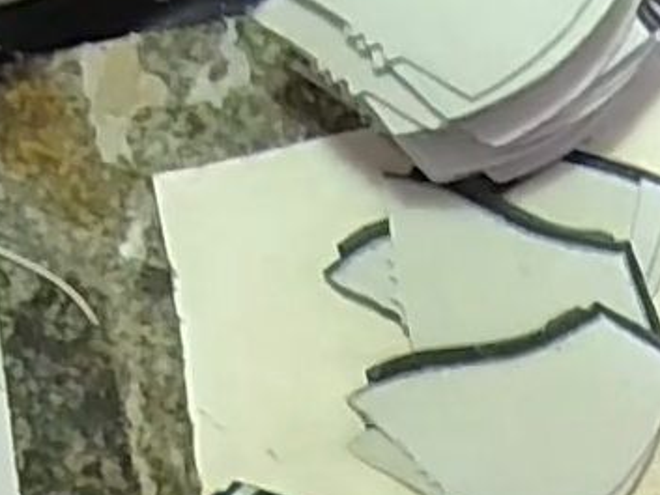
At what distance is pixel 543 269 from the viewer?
0.322 m

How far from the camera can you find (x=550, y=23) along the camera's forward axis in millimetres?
302

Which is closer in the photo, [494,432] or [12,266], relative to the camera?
[494,432]

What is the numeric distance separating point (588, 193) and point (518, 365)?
0.198ft

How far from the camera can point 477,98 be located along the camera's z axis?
30.3 cm

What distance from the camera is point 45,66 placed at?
15.01 inches

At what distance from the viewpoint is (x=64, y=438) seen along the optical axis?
342 mm

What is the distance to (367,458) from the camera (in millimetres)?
324

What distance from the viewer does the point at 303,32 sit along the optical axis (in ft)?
1.061

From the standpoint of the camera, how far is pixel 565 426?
30.8 centimetres

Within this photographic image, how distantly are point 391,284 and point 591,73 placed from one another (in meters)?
0.087

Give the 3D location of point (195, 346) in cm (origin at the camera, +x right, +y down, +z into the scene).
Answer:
(-4.1, 3.1, 34.4)

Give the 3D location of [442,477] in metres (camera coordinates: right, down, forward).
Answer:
(0.033, 0.068, 0.313)

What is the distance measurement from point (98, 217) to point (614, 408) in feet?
0.574

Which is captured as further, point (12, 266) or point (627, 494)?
point (12, 266)

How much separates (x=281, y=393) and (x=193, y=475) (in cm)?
3.6

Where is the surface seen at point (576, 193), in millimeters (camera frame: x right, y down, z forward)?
(77, -17, 333)

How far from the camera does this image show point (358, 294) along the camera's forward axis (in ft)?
1.105

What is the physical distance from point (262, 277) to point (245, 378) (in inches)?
1.28

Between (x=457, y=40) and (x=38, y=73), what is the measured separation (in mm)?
150
